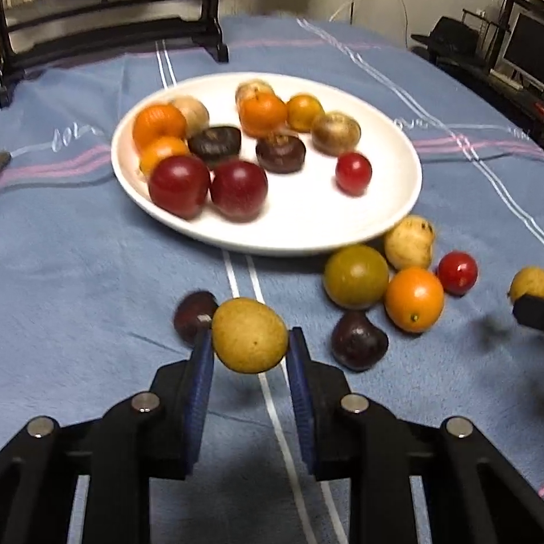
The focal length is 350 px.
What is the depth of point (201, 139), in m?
0.27
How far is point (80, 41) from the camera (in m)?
0.43
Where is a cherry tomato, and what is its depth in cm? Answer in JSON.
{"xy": [354, 169], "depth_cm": 25.3}
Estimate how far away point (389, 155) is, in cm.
29.3
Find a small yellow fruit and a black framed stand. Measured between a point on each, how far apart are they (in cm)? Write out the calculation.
Small yellow fruit: at (249, 334), depth ≈ 10.8 cm
Black framed stand: at (205, 31), depth ≈ 49.2 cm
Difference in the image plane ≈ 38.6 cm
Depth difference = 49.2 − 10.8 = 38.4 cm
Total distance = √(difference in the image plane² + depth difference²) = √(38.6² + 38.4²) = 54.4 cm
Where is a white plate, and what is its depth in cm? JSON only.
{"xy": [306, 216], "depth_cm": 25.2}
